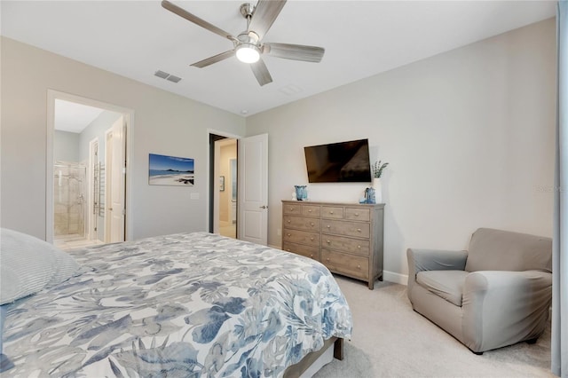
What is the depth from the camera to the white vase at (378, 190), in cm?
311.9
